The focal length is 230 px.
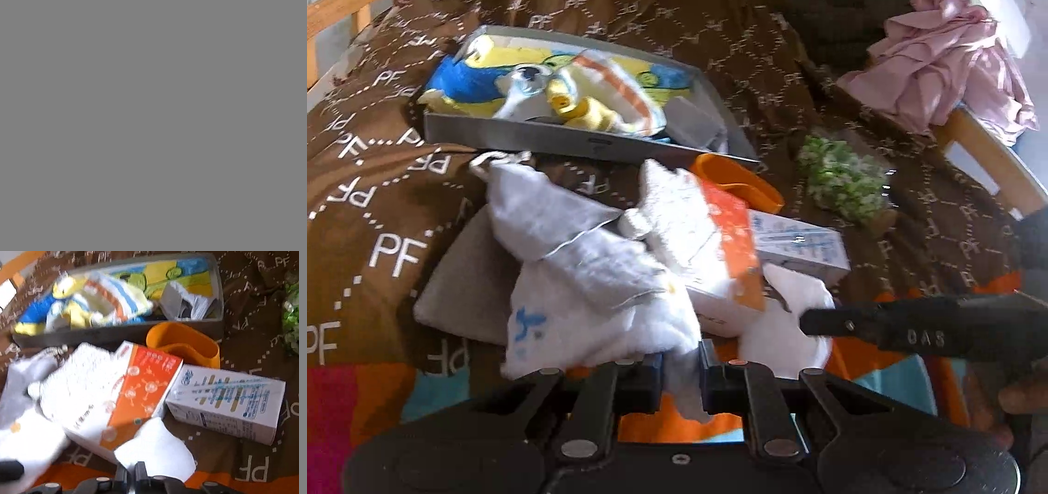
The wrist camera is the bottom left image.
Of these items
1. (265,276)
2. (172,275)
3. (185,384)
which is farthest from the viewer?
(172,275)

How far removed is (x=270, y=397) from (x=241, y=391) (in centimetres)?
2.9

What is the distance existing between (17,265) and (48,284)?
11.84 inches

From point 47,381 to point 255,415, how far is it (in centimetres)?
20.3

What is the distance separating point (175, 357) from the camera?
0.255 meters

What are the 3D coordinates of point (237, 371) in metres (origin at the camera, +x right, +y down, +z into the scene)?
(0.100, -0.003, 0.253)

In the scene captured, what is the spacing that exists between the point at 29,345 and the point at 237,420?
0.354m

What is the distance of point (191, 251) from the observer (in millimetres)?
474

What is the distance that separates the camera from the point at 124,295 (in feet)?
1.067

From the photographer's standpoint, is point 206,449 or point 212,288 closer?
point 206,449

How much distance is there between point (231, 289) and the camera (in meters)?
0.361

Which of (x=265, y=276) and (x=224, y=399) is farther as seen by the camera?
(x=265, y=276)

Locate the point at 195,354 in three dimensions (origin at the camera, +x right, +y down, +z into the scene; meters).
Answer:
(0.048, -0.020, 0.242)

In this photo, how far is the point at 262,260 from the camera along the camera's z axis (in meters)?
0.358

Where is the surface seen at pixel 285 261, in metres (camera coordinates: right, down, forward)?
(0.266, -0.228, 0.365)

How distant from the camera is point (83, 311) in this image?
318mm

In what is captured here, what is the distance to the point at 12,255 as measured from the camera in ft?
3.899

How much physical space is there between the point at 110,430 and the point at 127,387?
0.162 feet

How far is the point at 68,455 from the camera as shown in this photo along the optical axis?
23.1cm

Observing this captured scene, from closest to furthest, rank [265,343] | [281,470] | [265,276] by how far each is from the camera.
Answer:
1. [281,470]
2. [265,343]
3. [265,276]

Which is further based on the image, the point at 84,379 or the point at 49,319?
the point at 49,319

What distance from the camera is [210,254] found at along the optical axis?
43.2 centimetres

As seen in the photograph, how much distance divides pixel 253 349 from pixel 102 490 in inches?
9.68
